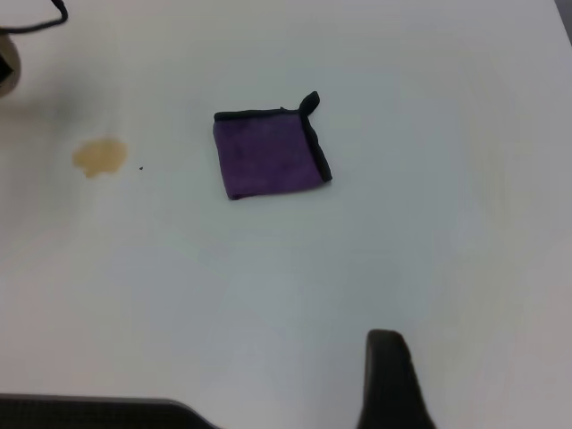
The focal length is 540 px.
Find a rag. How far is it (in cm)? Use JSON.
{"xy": [267, 157], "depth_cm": 58.9}
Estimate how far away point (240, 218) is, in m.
0.553
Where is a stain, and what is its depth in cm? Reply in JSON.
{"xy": [98, 157], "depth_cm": 59.3}
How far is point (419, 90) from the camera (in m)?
0.649
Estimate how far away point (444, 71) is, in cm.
66.5
